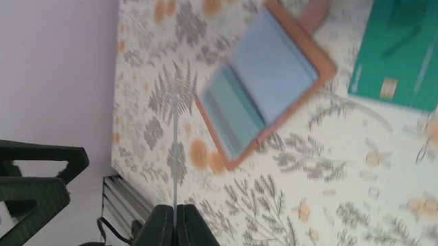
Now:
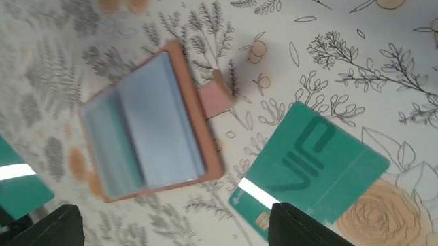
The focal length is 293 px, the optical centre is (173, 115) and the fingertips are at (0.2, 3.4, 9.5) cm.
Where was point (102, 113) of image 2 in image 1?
[218, 85]
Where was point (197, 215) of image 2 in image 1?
[321, 127]
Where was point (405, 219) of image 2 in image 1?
out of view
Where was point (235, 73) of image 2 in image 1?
out of view
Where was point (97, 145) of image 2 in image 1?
[216, 118]
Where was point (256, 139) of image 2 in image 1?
[357, 24]
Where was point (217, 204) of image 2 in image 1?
[337, 103]
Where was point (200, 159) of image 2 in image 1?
[312, 67]
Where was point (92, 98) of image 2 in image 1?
[209, 81]
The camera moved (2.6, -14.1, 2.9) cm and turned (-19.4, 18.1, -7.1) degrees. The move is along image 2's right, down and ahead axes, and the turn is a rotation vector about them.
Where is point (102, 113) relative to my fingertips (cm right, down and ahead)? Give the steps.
Same point in image 1: (218, 85)
Lens distortion: small
Without the rotation = (218, 85) rotated by (19.4, -18.1, 7.1) degrees = (134, -23)
Parallax in y = -23 − 113 = -136 px
Pixels from centre = -23 − 115 = -138 px
Depth = (focal length × move down − pixels from centre × move ahead) / parallax = (293 × (-14.1) − (-138) × 2.9) / (-136) = (-4131.3 − (-400.2)) / (-136) = -3731.1 / (-136) = 27.4 cm
Right of the camera = (x − centre x) × depth / focal length = (102 − 173) × 27.4 / 293 = -6.6 cm
Down from the camera = (y − centre y) × depth / focal length = (113 − 115) × 27.4 / 293 = -0.2 cm
Offset = (right, down, depth) − fingertips = (-6.6, -0.2, 27.4) − (0.2, 3.4, 9.5) = (-6.8, -3.6, 17.9) cm
If I closed now, would that point be between the fingertips? no
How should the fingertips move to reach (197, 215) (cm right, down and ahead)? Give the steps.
Same point in image 1: (321, 127)
Lens distortion: small
Without the rotation = (321, 127) rotated by (19.4, -18.1, 7.1) degrees = (224, 40)
Parallax in y = 40 − 215 = -175 px
Pixels from centre = 40 − 115 = -75 px
Depth = (focal length × move down − pixels from centre × move ahead) / parallax = (293 × (-14.1) − (-75) × 2.9) / (-175) = (-4131.3 − (-217.5)) / (-175) = -3913.8 / (-175) = 22.4 cm
Right of the camera = (x − centre x) × depth / focal length = (197 − 173) × 22.4 / 293 = 1.8 cm
Down from the camera = (y − centre y) × depth / focal length = (215 − 115) × 22.4 / 293 = 7.6 cm
Offset = (right, down, depth) − fingertips = (1.8, 7.6, 22.4) − (0.2, 3.4, 9.5) = (1.6, 4.2, 12.9) cm
If I closed now, would that point be between the fingertips? no
